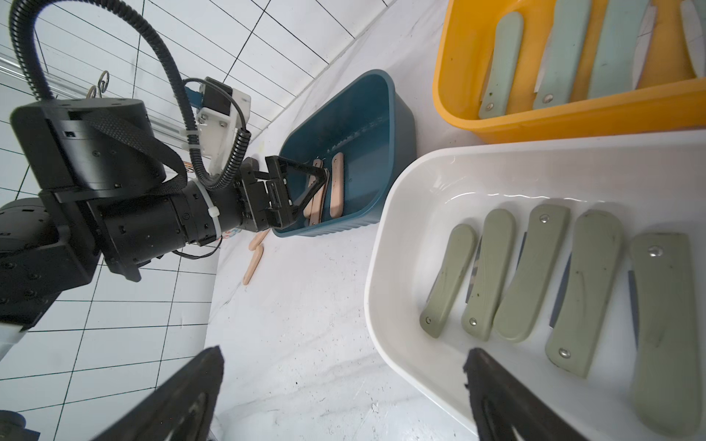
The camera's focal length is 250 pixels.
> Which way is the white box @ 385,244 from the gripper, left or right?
right
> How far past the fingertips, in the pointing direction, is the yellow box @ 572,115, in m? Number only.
0.090
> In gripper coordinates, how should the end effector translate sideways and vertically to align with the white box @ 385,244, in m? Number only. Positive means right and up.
[0.037, -0.032]
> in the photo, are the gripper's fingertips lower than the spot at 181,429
no
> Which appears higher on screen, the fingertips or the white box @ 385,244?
the white box @ 385,244
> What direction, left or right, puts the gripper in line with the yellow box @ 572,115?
right
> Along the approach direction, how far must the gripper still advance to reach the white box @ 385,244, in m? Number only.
0.131
